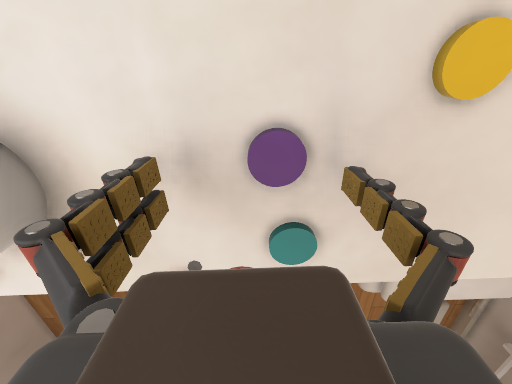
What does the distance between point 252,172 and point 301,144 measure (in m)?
0.045

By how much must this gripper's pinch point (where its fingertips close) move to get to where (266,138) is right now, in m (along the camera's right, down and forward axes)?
(0.011, -0.033, 0.007)

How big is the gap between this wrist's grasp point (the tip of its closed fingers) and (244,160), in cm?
3.3

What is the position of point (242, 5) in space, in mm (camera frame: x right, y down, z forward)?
(-9, -119, 145)

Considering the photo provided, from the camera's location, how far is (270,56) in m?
0.159

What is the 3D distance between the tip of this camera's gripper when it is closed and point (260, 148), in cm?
2.9

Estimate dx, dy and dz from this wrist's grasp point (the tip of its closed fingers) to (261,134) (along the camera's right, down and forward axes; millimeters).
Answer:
(7, -37, 9)

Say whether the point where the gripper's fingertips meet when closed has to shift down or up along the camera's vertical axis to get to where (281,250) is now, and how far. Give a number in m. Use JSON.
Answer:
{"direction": "down", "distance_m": 0.067}

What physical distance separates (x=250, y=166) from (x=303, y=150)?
1.74 inches

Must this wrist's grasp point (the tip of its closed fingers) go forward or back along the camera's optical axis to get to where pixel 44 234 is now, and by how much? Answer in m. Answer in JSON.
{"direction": "back", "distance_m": 0.086}

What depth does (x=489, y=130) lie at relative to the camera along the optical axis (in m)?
0.185

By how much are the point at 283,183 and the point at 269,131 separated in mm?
46

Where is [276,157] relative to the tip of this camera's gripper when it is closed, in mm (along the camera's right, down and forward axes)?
(19, -20, 14)

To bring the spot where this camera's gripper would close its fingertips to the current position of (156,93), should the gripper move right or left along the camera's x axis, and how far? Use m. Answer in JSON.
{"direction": "left", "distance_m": 0.071}

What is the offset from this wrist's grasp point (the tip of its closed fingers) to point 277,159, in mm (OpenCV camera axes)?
(20, -18, 15)

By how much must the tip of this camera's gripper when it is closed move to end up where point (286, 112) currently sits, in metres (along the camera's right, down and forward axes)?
(0.026, -0.054, 0.008)

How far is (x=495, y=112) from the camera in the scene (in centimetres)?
17.8

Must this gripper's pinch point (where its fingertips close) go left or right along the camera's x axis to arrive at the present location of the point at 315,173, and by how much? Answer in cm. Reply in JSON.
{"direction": "right", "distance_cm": 5.5}

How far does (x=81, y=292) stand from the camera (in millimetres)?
63

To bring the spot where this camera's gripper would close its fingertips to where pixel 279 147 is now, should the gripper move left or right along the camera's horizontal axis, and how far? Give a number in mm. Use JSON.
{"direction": "right", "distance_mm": 21}
